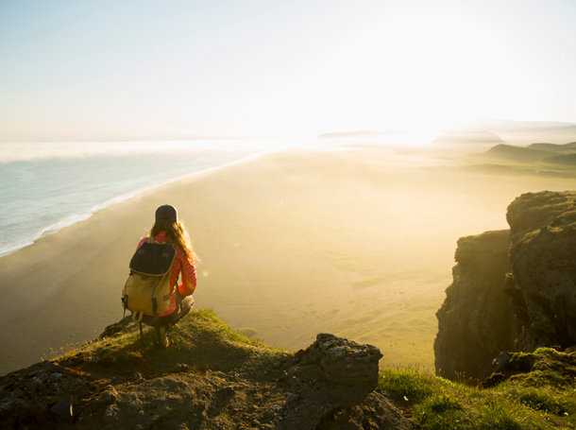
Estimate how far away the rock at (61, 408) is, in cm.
346.5
